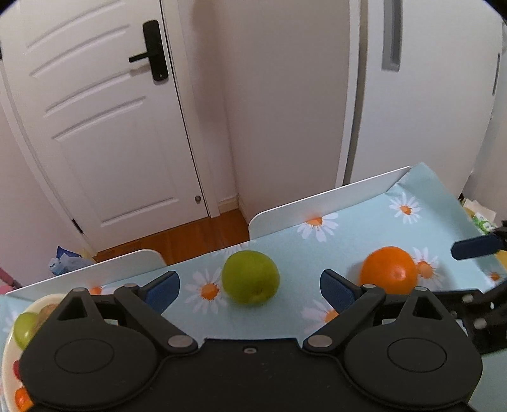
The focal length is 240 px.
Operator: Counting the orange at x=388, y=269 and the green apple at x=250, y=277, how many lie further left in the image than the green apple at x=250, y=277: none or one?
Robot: none
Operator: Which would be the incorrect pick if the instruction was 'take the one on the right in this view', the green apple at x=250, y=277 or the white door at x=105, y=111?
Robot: the white door
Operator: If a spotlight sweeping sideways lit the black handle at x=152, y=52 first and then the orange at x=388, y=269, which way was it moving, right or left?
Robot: right
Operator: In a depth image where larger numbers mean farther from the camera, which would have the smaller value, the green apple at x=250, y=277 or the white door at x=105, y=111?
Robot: the green apple
